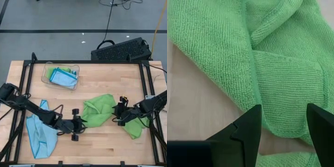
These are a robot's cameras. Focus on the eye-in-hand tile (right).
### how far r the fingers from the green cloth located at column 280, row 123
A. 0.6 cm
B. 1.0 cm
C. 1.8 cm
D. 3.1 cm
D.

